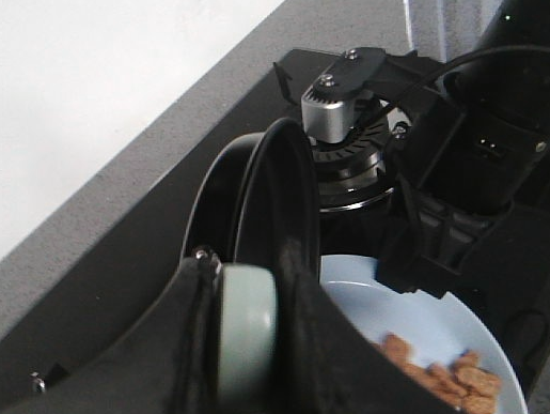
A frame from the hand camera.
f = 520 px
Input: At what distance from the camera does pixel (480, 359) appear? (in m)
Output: Approximately 0.362 m.
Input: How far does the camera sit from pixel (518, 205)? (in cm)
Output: Approximately 44.3 cm.
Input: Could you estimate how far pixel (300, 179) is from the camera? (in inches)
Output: 11.3 in or so.
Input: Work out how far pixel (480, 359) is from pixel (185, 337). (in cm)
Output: Around 32.5 cm.
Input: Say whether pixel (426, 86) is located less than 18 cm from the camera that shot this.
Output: nope
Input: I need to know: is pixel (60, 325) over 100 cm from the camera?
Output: nope
